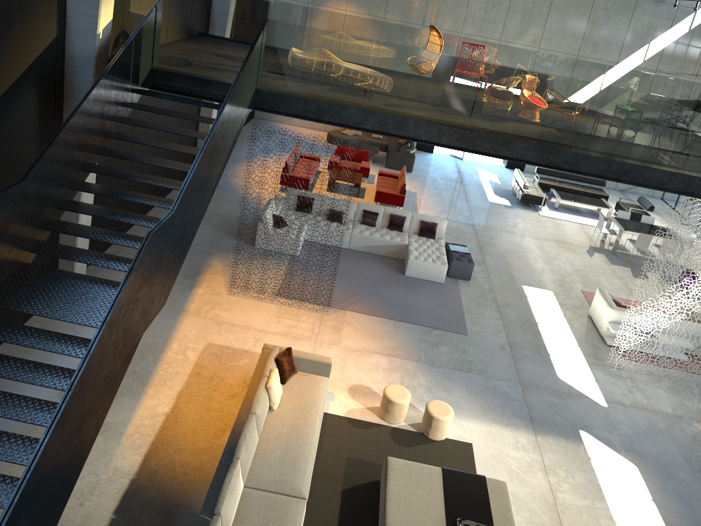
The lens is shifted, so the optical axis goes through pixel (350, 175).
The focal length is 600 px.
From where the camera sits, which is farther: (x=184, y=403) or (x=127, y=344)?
(x=184, y=403)

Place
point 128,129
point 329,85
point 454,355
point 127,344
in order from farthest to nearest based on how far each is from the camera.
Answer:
point 329,85, point 128,129, point 454,355, point 127,344

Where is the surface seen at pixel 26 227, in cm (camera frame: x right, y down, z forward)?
(-377, 61, 698)

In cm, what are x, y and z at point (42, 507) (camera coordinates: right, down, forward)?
(-247, 266, 481)

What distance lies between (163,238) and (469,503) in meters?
4.62

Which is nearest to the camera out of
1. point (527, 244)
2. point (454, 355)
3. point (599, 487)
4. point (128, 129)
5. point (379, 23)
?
point (599, 487)

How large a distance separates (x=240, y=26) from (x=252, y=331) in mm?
22387

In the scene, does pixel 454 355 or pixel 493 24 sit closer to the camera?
pixel 454 355

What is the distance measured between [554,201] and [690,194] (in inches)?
403

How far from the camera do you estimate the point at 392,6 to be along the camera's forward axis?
2139 centimetres

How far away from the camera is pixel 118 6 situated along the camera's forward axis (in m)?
21.0

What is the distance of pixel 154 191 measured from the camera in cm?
1365

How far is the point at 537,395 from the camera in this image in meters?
9.77

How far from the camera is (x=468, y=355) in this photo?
10510mm

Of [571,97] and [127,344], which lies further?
[571,97]

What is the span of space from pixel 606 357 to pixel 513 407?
2947 millimetres

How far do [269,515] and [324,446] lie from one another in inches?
64.6

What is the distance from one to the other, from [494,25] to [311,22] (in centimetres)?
1146

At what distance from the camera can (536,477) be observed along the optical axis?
807 cm

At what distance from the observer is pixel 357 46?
1084 inches

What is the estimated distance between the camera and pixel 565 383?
33.6 ft

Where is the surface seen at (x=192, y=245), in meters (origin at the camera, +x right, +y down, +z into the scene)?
(-3.27, 1.46, 12.46)

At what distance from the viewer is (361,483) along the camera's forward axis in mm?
7418
